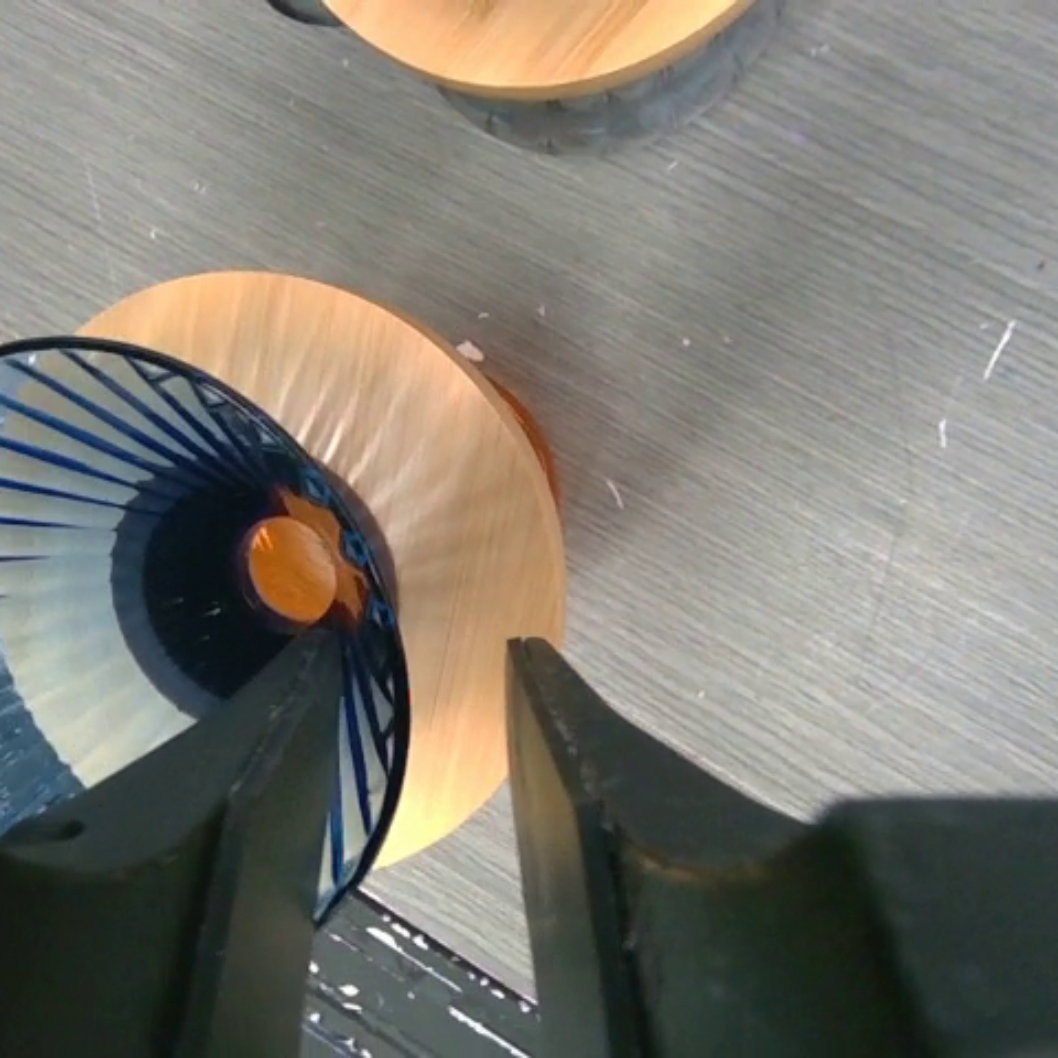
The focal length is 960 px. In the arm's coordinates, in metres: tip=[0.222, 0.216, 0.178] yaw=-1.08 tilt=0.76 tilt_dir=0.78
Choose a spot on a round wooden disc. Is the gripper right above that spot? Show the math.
Round wooden disc: at (366, 386)
Where the gripper would land: (453, 622)
Offset right in the picture ≈ -0.016 m
Offset up in the picture ≈ 0.042 m
Picture right, in the arm's axes = (cos(yaw), sin(yaw)) = (cos(-1.08), sin(-1.08)) = (0.471, -0.882)
Picture up, in the arm's axes = (-sin(yaw), cos(yaw)) = (0.882, 0.471)
Move = offset right × picture right + offset up × picture up = -0.016 × (0.471, -0.882) + 0.042 × (0.882, 0.471) = (0.030, 0.034) m
Goal = tip + move = (0.222, 0.216) + (0.030, 0.034) = (0.252, 0.250) m
Distance to move = √(0.030² + 0.034²) = 0.045 m
Lined up (within 0.02 m)? 0.045 ≥ 0.02, so no
